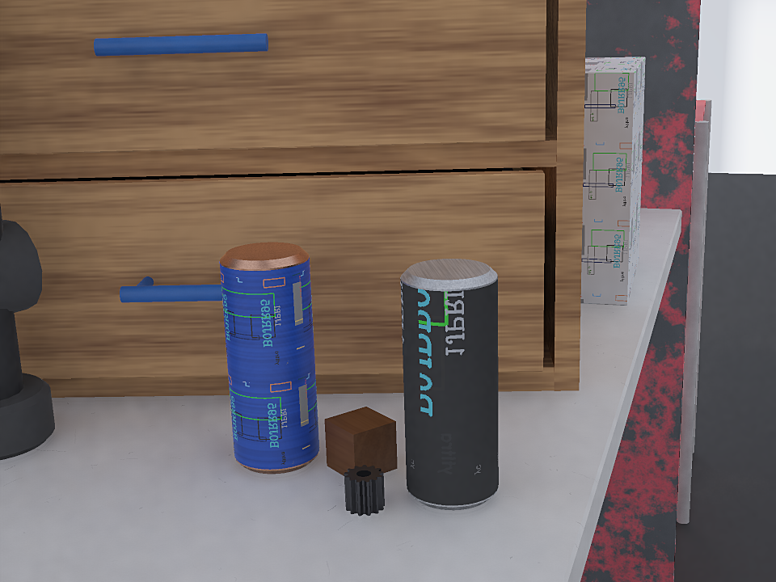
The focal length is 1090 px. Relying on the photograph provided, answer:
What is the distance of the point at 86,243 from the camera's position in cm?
75.4

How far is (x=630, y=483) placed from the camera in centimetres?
146.8

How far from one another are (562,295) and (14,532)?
386 mm

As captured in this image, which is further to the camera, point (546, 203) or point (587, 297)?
point (587, 297)

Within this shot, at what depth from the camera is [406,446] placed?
24.39 inches

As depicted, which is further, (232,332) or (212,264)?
(212,264)

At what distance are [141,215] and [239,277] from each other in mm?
150

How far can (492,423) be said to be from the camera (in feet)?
1.991

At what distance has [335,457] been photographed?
26.12 inches

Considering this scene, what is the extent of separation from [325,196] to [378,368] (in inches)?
5.03

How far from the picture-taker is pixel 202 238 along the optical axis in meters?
0.749

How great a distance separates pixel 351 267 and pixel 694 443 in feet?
5.466

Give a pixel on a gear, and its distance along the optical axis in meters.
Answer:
(364, 490), 0.608 meters

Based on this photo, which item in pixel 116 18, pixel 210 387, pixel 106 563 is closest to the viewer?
pixel 106 563

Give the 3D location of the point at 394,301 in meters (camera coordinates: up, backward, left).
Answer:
(-0.008, -0.756, -0.005)

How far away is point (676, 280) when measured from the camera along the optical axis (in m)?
1.374

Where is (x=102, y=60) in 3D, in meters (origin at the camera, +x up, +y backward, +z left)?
(0.152, -0.718, 0.188)

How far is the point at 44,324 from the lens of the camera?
772 millimetres
